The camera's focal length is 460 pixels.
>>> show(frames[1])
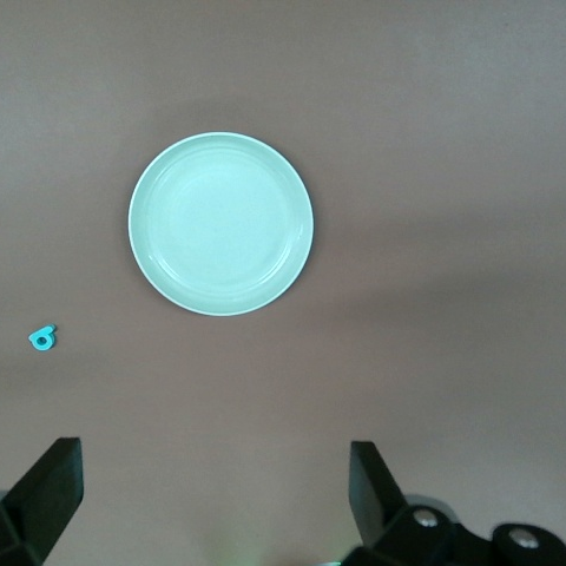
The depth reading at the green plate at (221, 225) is 51.1cm.
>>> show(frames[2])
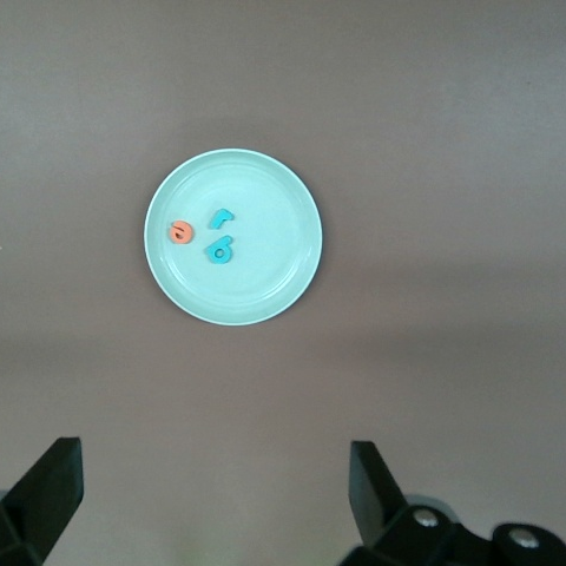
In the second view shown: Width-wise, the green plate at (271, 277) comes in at 19.9cm.
